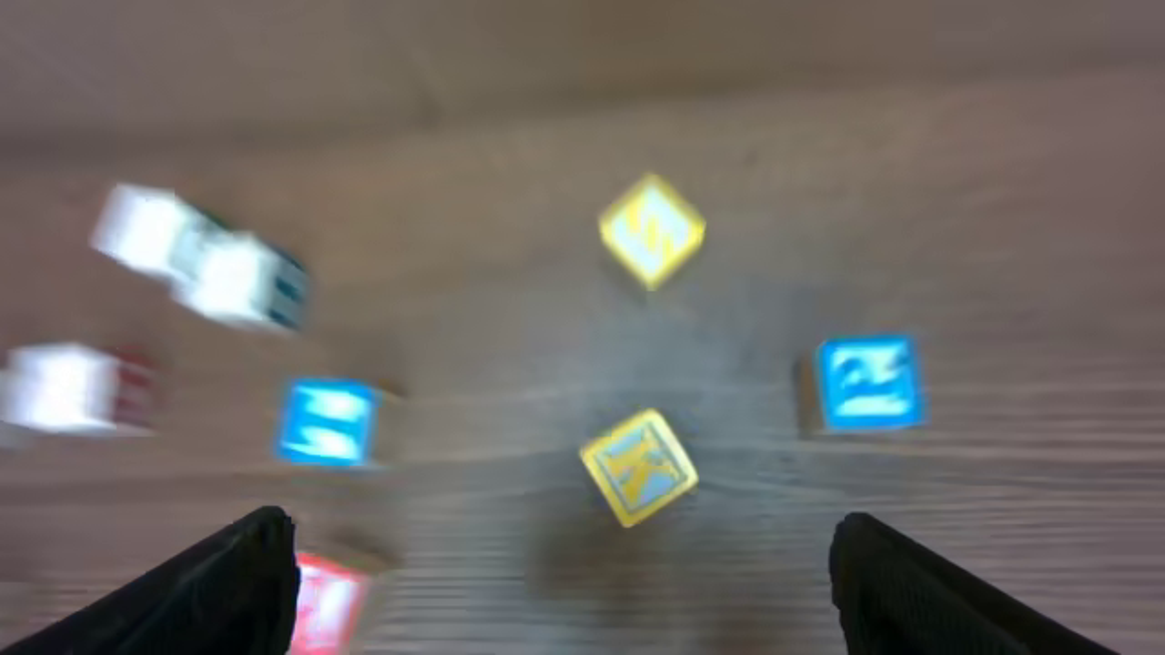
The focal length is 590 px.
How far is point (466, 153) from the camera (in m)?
0.28
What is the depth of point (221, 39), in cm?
29.0
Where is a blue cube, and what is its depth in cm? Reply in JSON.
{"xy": [330, 412], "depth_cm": 21.6}
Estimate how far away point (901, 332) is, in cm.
23.0
